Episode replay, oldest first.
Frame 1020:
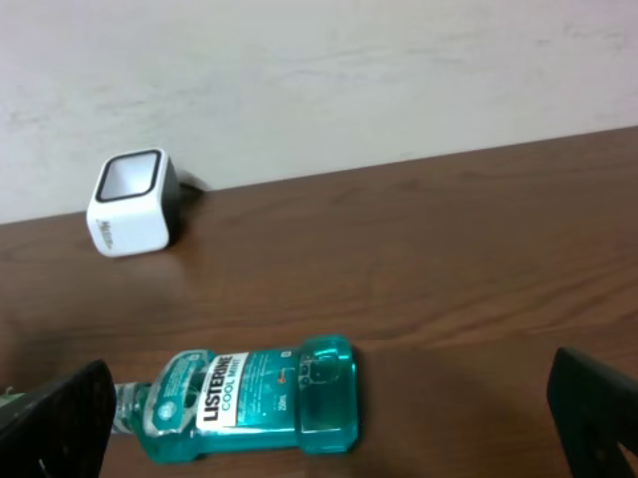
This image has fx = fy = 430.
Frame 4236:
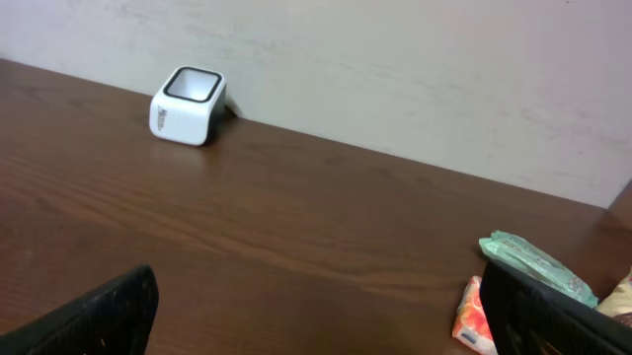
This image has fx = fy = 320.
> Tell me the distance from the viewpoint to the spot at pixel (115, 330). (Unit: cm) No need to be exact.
7 centimetres
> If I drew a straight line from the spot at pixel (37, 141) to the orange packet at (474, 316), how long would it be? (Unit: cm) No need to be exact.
56 centimetres
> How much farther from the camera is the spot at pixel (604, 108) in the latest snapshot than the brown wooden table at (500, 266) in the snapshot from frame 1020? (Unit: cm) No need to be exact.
16 centimetres
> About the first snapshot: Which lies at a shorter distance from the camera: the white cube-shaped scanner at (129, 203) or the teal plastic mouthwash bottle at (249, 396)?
the teal plastic mouthwash bottle
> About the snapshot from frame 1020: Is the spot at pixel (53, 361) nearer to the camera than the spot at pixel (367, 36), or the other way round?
the spot at pixel (53, 361)
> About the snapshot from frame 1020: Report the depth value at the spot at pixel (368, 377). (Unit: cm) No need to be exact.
30 centimetres
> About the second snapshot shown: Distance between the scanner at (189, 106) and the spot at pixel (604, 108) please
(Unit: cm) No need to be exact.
68 centimetres
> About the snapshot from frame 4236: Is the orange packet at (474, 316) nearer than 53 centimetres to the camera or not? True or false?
true
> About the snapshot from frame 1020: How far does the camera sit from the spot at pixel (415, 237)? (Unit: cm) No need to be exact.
43 centimetres
